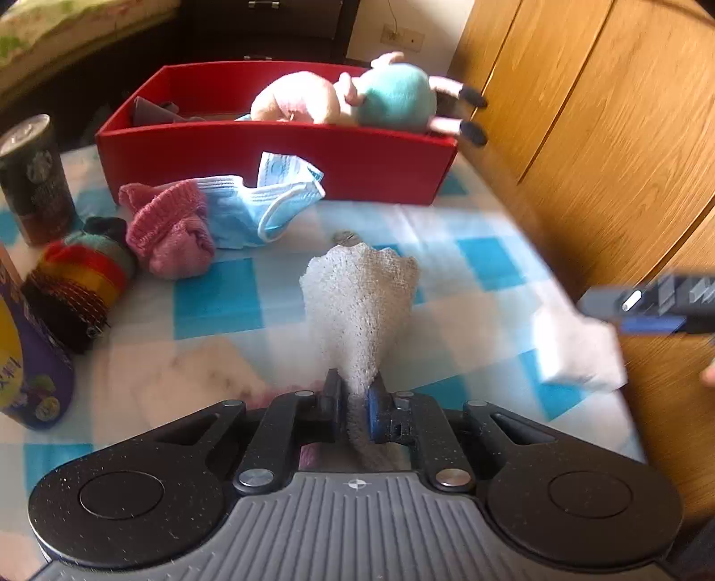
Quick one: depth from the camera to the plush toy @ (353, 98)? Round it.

8 inches

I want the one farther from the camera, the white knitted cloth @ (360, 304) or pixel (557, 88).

Pixel (557, 88)

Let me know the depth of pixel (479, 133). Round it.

8 inches

